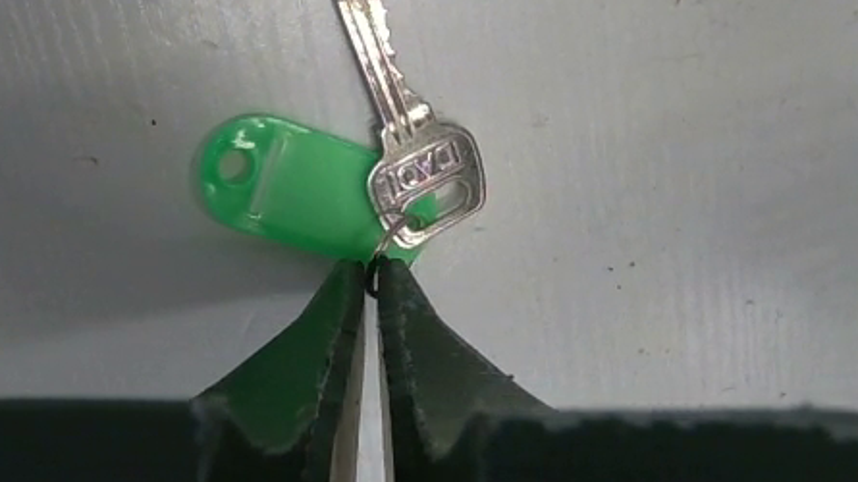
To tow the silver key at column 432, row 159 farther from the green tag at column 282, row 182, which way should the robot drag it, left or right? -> right
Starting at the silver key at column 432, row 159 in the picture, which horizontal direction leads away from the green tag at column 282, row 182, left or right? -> right
